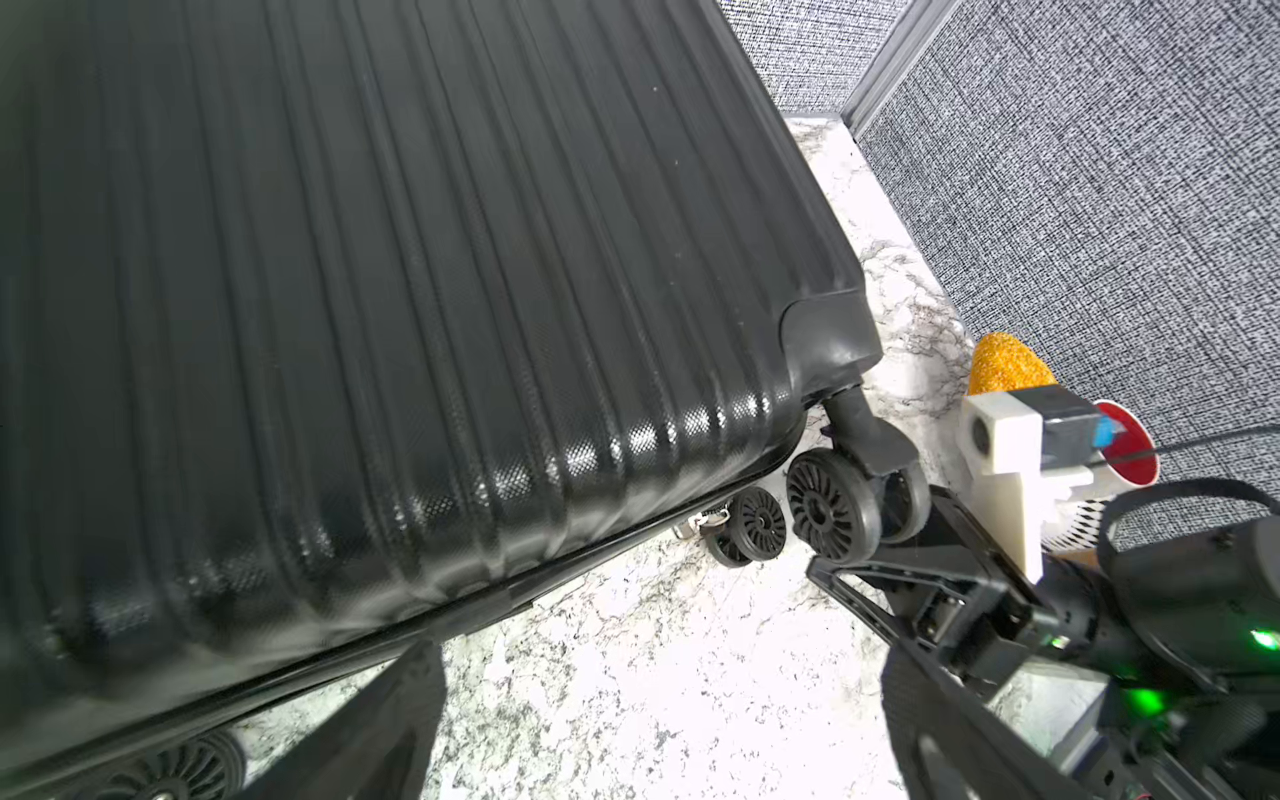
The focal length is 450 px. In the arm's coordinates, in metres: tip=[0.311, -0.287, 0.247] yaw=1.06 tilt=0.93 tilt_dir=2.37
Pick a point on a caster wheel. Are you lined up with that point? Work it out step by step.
Caster wheel: at (833, 504)
Going straight down, the gripper lands at: (533, 630)
Error right in the picture ≈ 0.107 m
Error up in the picture ≈ 0.051 m
Picture right, in the arm's axes = (cos(yaw), sin(yaw)) = (cos(1.06), sin(1.06)) = (0.489, 0.872)
Picture up, in the arm's axes = (-sin(yaw), cos(yaw)) = (-0.872, 0.489)
Move = error right × picture right + error up × picture up = 0.107 × (0.489, 0.872) + 0.051 × (-0.872, 0.489) = (0.008, 0.118) m
Target = tip + move = (0.311, -0.287) + (0.008, 0.118) = (0.319, -0.169) m
Distance to move = √(0.008² + 0.118²) = 0.118 m
Lined up (within 0.02 m)? 0.118 ≥ 0.02, so no
